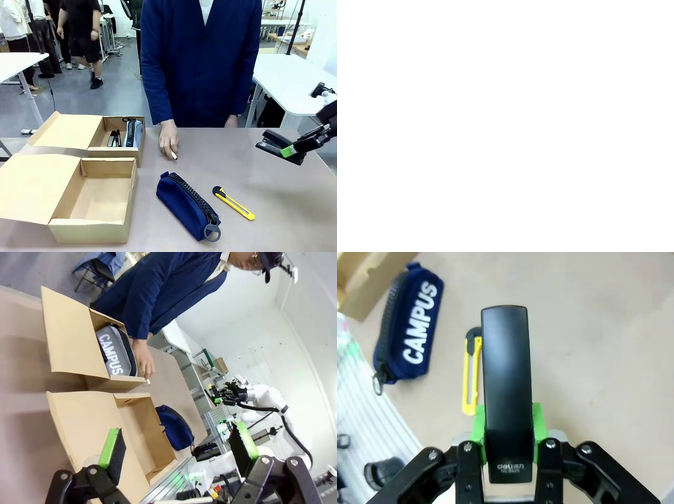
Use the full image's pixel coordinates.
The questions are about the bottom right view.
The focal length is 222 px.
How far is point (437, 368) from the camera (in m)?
0.387
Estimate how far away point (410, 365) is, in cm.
36.1
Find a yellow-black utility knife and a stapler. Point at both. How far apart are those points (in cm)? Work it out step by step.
Yellow-black utility knife: pixel (472, 374), depth ≈ 36.6 cm
Stapler: pixel (506, 378), depth ≈ 12.3 cm
Difference across the image ≈ 4.6 cm
Depth difference = 36.6 − 12.3 = 24.3 cm
Total distance = √(difference across the image² + depth difference²) = √(4.6² + 24.3²) = 24.7 cm
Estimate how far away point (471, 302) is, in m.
0.390
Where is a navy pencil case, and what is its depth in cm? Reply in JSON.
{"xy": [411, 328], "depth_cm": 36.9}
